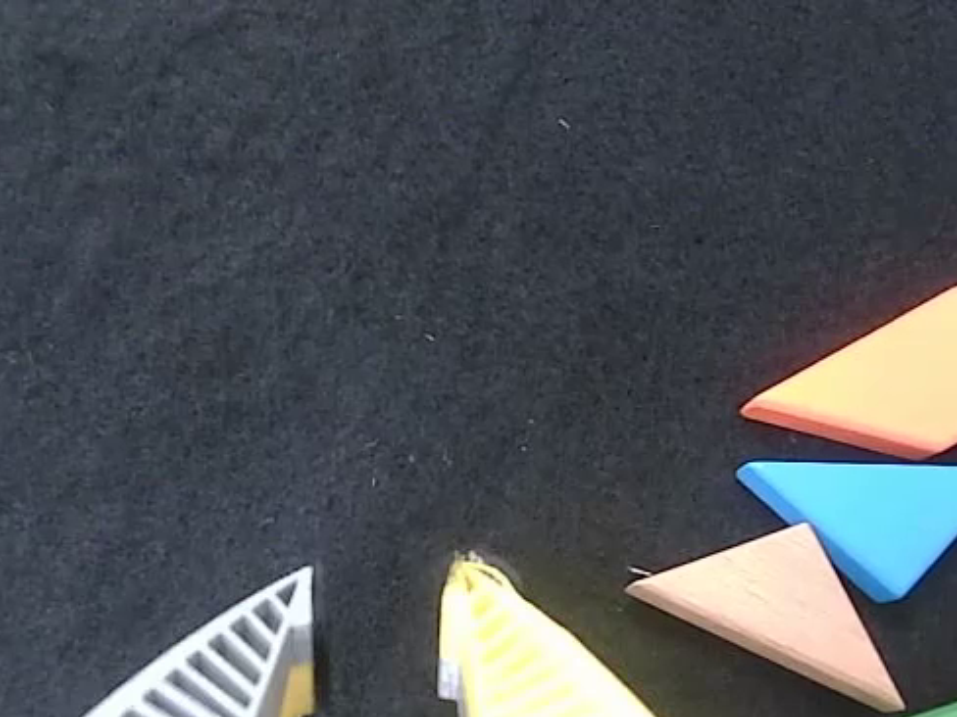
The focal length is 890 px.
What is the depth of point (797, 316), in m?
0.172
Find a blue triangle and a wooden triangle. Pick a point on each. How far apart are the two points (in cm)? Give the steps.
Blue triangle: pixel (883, 514), depth ≈ 15.5 cm
Wooden triangle: pixel (775, 610), depth ≈ 15.0 cm
Difference across the image ≈ 2.6 cm
Depth difference = 15.5 - 15.0 = 0.5 cm
Total distance = √(difference across the image² + depth difference²) = √(2.6² + 0.5²) = 2.6 cm
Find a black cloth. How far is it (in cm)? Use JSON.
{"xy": [159, 294], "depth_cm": 17.7}
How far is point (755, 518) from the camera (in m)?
0.162
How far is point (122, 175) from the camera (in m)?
0.184
